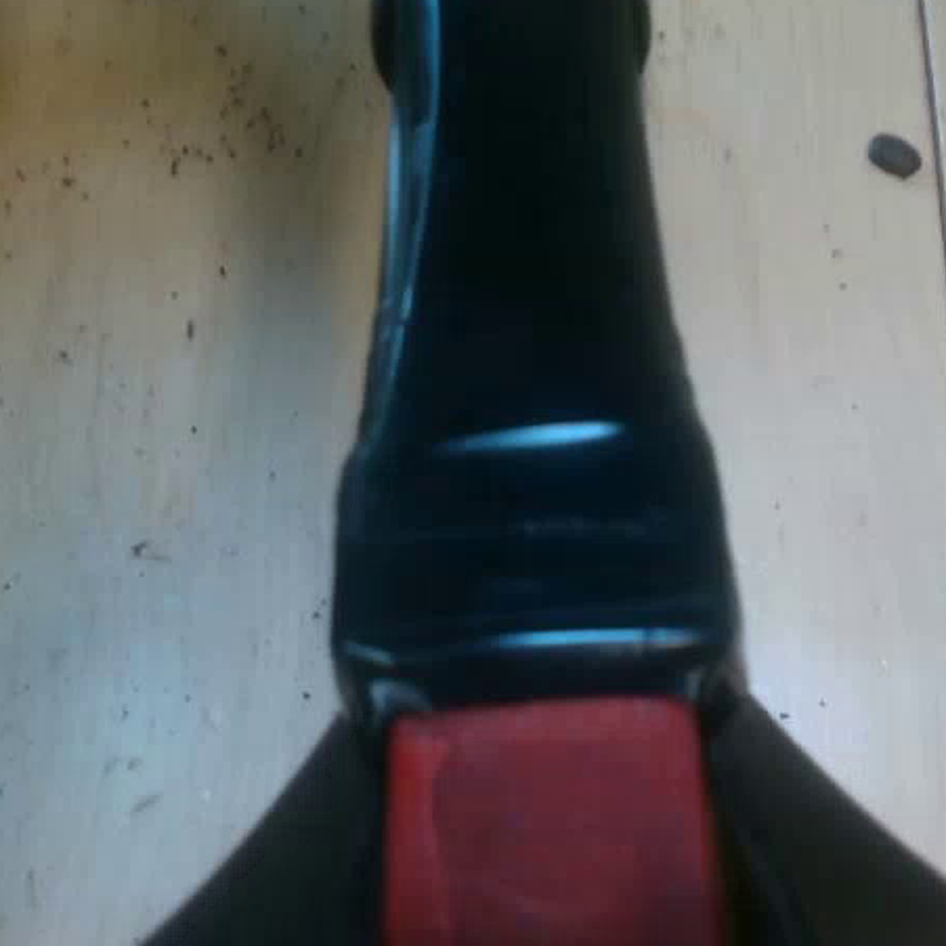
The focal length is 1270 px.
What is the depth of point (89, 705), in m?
0.271
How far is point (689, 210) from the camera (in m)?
0.303
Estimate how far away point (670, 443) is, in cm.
9.6
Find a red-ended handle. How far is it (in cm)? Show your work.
Pixel: (552, 821)
Opposite edges: (387, 822), (712, 822)
Span in the image = 712 - 387 = 325 px
True span ≈ 2.3 cm
Depth = focal length * true span / span in the image = 1270 * 2.3 / 325 = 9.0 cm
